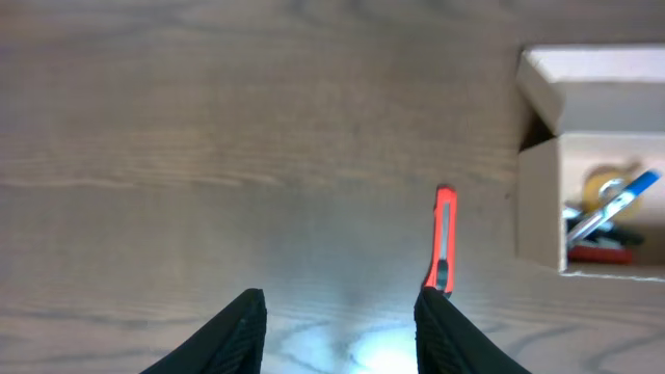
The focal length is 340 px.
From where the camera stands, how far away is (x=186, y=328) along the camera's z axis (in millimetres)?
466

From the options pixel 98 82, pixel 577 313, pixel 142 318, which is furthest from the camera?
pixel 98 82

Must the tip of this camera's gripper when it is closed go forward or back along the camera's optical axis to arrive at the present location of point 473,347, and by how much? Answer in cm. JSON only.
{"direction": "back", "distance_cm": 3.2}

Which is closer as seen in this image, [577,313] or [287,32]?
[577,313]

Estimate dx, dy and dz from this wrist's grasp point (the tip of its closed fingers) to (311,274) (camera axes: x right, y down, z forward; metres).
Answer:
(-0.031, 0.083, 0.357)

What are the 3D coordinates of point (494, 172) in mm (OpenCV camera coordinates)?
(206, -19, 435)

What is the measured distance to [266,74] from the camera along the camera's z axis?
48.4 cm

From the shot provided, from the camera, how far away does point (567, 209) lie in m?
0.414

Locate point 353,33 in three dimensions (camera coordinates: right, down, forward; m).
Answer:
(0.026, -0.217, 0.473)

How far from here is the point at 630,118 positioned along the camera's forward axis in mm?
346

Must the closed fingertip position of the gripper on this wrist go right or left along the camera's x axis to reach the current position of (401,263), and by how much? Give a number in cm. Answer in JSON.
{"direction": "right", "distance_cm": 8.8}

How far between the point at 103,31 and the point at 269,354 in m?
0.548

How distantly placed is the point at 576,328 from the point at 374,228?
274 millimetres

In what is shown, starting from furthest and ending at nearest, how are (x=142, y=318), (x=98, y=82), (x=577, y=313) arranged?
(x=98, y=82), (x=142, y=318), (x=577, y=313)

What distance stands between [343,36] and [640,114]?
36.0 cm

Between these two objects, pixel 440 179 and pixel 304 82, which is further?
pixel 304 82

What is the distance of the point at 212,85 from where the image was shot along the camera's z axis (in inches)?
19.40

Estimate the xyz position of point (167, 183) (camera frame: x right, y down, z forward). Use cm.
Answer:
(-24.3, -0.6, 48.8)

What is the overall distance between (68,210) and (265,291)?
0.329 meters

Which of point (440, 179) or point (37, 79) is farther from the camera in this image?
point (37, 79)

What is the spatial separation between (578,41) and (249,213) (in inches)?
19.43

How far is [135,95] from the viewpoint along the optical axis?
50.7cm

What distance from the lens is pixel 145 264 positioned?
1.578 feet

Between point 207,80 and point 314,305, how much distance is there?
35.6 cm

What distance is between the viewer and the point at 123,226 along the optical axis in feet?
1.608

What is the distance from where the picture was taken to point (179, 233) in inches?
18.87

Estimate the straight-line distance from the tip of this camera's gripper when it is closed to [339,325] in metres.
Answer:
0.378
